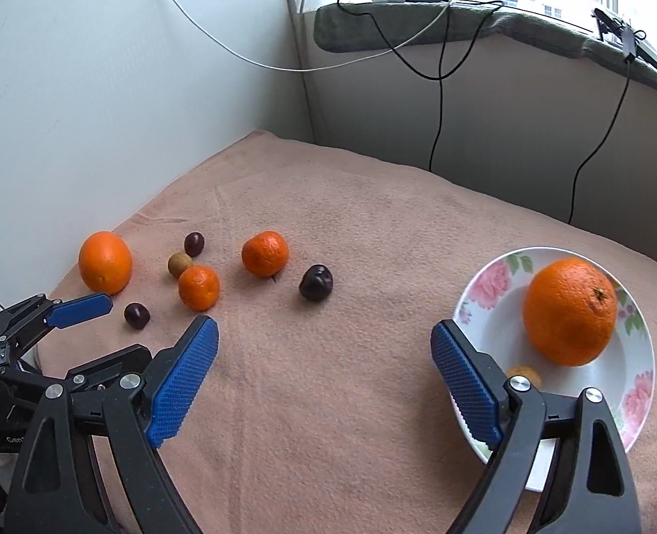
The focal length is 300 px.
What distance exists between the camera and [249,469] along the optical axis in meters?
0.148

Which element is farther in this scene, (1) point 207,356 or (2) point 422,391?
(2) point 422,391

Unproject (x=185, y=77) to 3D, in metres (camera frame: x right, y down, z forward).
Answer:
(-0.192, -0.249, 0.303)

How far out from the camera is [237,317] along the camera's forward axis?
0.228 meters

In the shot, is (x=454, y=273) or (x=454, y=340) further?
(x=454, y=273)

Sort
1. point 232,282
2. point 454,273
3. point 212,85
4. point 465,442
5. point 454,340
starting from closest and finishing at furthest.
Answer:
point 454,340 → point 465,442 → point 454,273 → point 232,282 → point 212,85

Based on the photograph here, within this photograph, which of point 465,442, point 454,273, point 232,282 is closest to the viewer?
point 465,442

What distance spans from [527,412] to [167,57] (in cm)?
44.7

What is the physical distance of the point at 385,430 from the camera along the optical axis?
15.8cm

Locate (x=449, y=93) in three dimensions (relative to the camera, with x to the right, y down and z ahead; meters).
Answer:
(0.171, -0.235, 0.335)

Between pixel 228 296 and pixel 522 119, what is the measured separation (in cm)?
40.7

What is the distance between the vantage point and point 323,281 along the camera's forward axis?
0.713 feet

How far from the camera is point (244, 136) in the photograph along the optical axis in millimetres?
435

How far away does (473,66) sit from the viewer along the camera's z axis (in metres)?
0.286

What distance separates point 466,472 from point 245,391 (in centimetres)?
15.2

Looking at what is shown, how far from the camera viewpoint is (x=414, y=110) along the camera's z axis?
1.276 feet

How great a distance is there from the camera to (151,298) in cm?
24.8

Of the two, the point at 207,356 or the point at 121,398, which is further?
the point at 207,356

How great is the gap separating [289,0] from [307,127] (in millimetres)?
262

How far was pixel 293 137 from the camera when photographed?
0.525 metres

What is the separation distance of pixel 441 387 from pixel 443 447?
0.041 metres

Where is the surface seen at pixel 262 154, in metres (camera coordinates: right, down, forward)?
(-0.094, -0.159, 0.392)

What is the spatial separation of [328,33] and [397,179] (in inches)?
11.51
